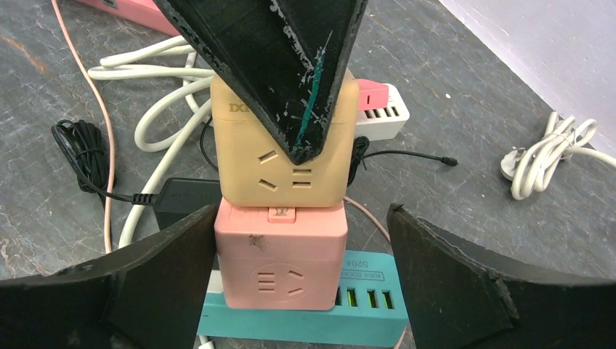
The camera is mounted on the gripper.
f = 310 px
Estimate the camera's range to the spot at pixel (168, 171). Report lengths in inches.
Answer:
Around 10.0 in
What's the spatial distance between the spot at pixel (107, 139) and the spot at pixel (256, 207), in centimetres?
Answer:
Around 18.6 cm
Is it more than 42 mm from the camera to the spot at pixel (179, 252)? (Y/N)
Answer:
Y
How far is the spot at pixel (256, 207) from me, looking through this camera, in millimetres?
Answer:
Around 140 mm
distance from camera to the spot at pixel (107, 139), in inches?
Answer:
Around 10.0 in
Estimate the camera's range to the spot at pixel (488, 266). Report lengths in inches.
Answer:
Around 3.0 in
